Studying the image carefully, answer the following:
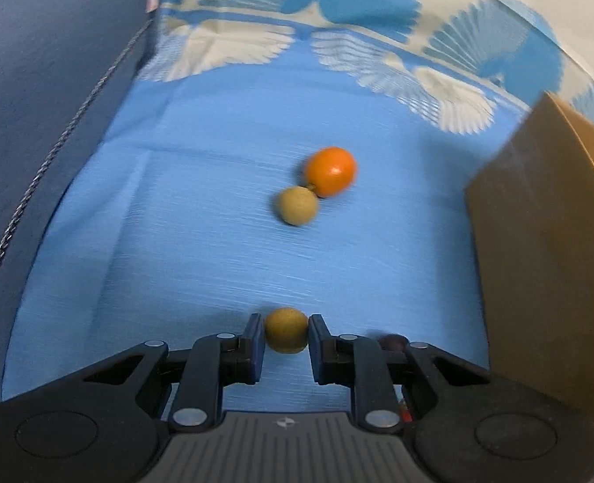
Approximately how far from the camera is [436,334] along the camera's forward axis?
0.708ft

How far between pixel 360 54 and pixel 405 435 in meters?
0.430

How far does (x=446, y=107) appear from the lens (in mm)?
346

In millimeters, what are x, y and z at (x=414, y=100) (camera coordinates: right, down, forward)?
(137, -164, 338)

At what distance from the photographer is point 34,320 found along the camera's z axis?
0.518 ft

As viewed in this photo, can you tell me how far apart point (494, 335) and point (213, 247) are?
0.221 m

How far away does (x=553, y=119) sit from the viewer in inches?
6.91

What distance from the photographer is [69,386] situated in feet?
0.194

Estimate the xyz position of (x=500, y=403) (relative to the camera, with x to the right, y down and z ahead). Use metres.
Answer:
(0.047, 0.037, 0.058)

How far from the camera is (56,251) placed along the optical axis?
187 millimetres

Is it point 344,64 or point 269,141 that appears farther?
point 344,64

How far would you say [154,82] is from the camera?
29.4 centimetres

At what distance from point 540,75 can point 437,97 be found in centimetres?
24.6

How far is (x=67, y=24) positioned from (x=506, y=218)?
370mm

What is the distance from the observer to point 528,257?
0.196 metres

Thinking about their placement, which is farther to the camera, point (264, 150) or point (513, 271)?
point (264, 150)

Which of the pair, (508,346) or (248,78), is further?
(248,78)

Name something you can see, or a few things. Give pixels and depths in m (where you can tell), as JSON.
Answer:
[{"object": "blue-grey cushion", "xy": [11, 125]}, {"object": "dark cherry", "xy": [391, 341], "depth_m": 0.191}, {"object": "cardboard box", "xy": [552, 301], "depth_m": 0.165}, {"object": "tan round fruit", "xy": [287, 337], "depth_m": 0.143}, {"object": "blue cloth", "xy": [191, 257], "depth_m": 0.206}, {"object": "orange kumquat", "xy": [330, 170], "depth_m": 0.231}]
